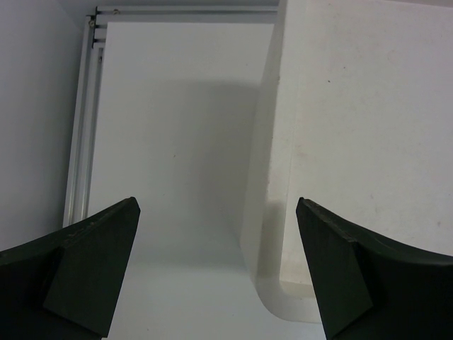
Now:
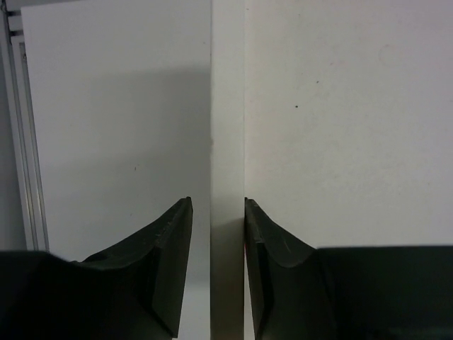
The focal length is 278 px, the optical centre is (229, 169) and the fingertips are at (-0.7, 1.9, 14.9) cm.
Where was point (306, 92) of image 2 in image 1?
[336, 73]
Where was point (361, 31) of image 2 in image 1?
[376, 42]
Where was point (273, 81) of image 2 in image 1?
[315, 65]
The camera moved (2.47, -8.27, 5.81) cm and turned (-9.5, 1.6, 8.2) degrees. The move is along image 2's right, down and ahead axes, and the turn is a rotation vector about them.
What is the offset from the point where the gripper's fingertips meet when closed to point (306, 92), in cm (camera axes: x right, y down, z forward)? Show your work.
Match in image 1: (336, 73)
Lens distortion: small
With the camera's turn undone = (336, 73) rotated by (9.5, -1.6, -8.2) degrees = (316, 4)
Disparity in y = 4 - 92 = -88 px
Pixels from centre = 4 - 169 = -165 px
Depth = (focal length * move down - pixels from centre * move ahead) / disparity = (278 * (-8.27) - (-165) * 5.81) / (-88) = (-2299.06 - (-958.65)) / (-88) = -1340.41 / (-88) = 15.2 cm
Right of the camera = (x - centre x) * depth / focal length = (306 - 229) * 15.2 / 278 = 4.2 cm
Down from the camera = (y - centre y) * depth / focal length = (92 - 169) * 15.2 / 278 = -4.2 cm
From the fingertips = (right, down, depth) - fingertips = (4.2, -4.2, 15.2) - (-0.7, 1.9, 14.9) = (4.9, -6.1, 0.3) cm
Would the fingertips close on that exact spot? no
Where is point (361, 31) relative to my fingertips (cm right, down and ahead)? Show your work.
Match in image 1: (376, 42)
Lens distortion: small
With the camera's turn undone = (376, 42) rotated by (9.5, -1.6, -8.2) degrees = (356, -38)
Disparity in y = -38 - 31 = -69 px
Pixels from centre = -38 - 169 = -207 px
Depth = (focal length * move down - pixels from centre * move ahead) / disparity = (278 * (-8.27) - (-207) * 5.81) / (-69) = (-2299.06 - (-1202.67)) / (-69) = -1096.39 / (-69) = 15.9 cm
Right of the camera = (x - centre x) * depth / focal length = (361 - 229) * 15.9 / 278 = 7.5 cm
Down from the camera = (y - centre y) * depth / focal length = (31 - 169) * 15.9 / 278 = -7.9 cm
From the fingertips = (right, down, depth) - fingertips = (7.5, -7.9, 15.9) - (-0.7, 1.9, 14.9) = (8.2, -9.8, 1.0) cm
Would the fingertips close on that exact spot? no
